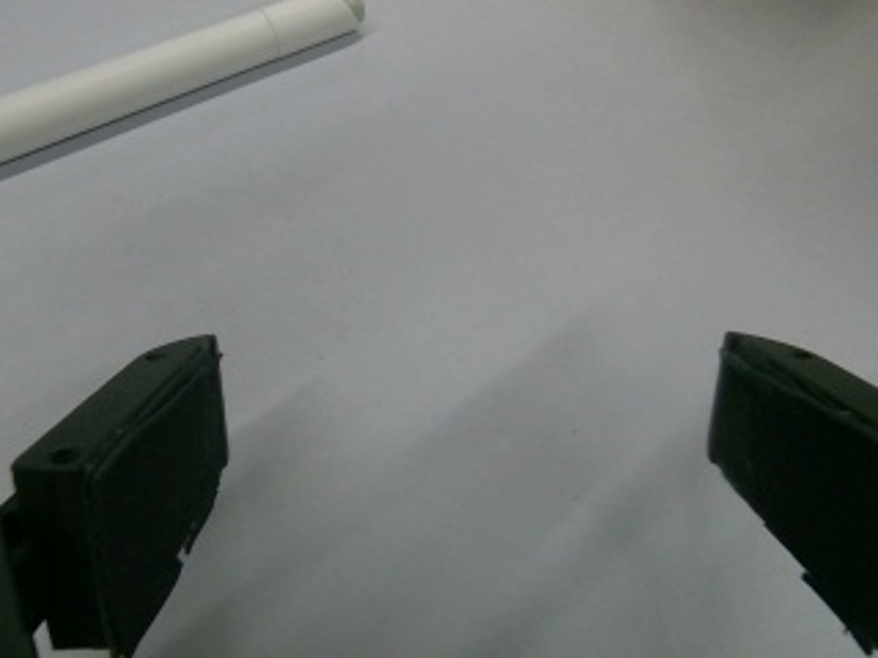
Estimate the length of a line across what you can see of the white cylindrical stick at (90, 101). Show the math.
Actual size ≈ 1.2 cm
Edge pixels: (80, 72), (98, 124)
Apparent size = √((98 - 80)² + (124 - 72)²) = 55 px
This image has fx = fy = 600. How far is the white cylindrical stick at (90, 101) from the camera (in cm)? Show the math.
Depth = focal length · actual size / apparent size = 600 · 1.2 / 55 = 13.1 cm
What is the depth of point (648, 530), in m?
0.12
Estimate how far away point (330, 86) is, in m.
0.16
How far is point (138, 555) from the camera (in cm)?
6.5
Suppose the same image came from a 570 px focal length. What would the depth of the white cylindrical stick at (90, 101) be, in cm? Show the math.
Depth = focal length · actual size / apparent size = 570 · 1.2 / 55 = 12.4 cm
